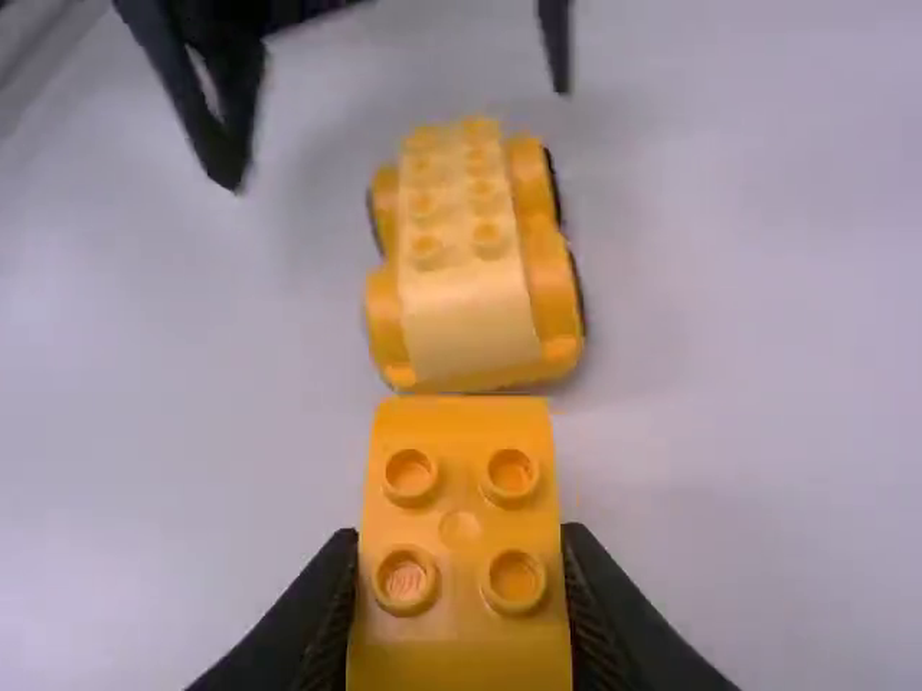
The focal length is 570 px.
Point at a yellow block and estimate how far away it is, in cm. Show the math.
Location: (463, 603)
Endpoints: (359, 543), (559, 543)
Size in pixels = 559 - 359 = 200 px
Actual size ~ 3.1 cm
Distance from the camera = focal length * actual size / size in pixels = 570 * 3.1 / 200 = 8.8 cm
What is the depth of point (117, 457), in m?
0.181
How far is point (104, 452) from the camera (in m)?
0.183
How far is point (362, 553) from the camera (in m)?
0.086
